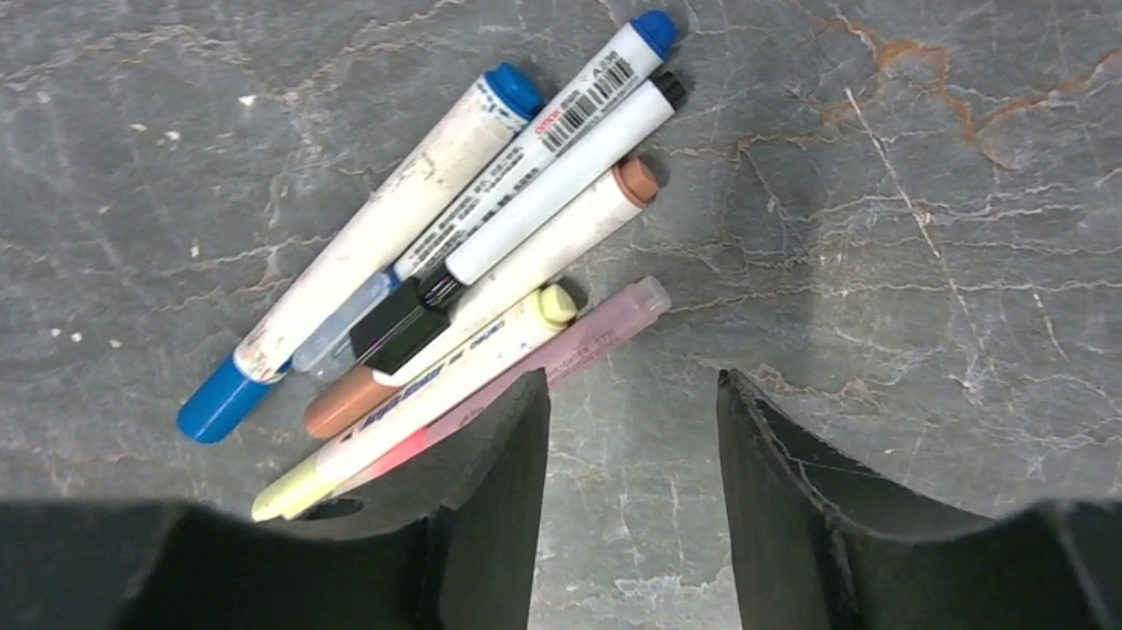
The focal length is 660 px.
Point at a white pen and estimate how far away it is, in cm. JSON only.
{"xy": [488, 115], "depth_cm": 15.4}
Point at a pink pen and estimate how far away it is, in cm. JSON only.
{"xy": [636, 305], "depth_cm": 16.9}
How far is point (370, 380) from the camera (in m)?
0.183
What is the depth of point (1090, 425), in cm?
16.6
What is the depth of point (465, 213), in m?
0.164
